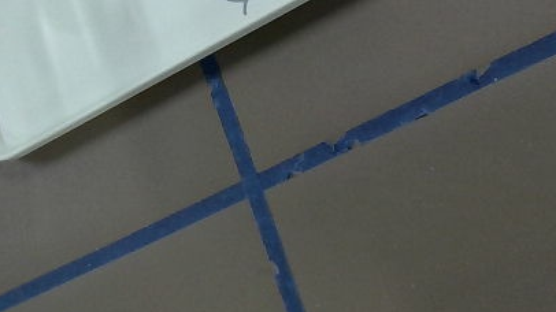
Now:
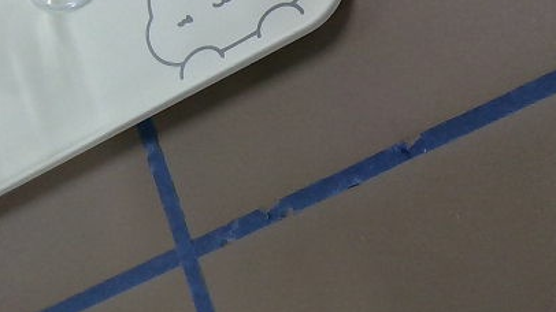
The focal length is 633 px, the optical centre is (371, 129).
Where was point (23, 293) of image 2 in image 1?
[89, 228]
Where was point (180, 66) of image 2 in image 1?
[243, 1]
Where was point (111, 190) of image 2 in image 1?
[175, 126]
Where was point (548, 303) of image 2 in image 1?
out of view
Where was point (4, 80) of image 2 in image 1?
[65, 20]
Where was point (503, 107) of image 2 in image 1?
out of view
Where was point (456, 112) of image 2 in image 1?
[528, 41]
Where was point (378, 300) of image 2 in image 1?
[448, 229]
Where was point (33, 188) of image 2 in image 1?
[96, 125]
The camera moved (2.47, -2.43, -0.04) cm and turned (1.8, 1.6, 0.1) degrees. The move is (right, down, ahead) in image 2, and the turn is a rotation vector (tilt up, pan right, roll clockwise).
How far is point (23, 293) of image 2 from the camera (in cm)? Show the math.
Same point in image 1: (89, 228)
Lens distortion: small
Without the rotation = (89, 228) rotated by (-1.8, -1.6, -0.1) degrees = (66, 250)
Parallax in x = 66 - 23 = 43 px
Pixels from centre = 66 - 371 = -305 px
Depth = (focal length * move right - pixels from centre * move ahead) / parallax = (633 * 2.47 - (-305) * (-0.04)) / 43 = (1563.51 - 12.2) / 43 = 1551.31 / 43 = 36.1 cm
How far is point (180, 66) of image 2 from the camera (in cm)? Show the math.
Same point in image 1: (243, 1)
Lens distortion: small
Without the rotation = (243, 1) rotated by (-1.8, -1.6, -0.1) degrees = (225, 21)
Parallax in x = 225 - 180 = 45 px
Pixels from centre = 225 - 371 = -146 px
Depth = (focal length * move right - pixels from centre * move ahead) / parallax = (633 * 2.47 - (-146) * (-0.04)) / 45 = (1563.51 - 5.84) / 45 = 1557.67 / 45 = 34.6 cm
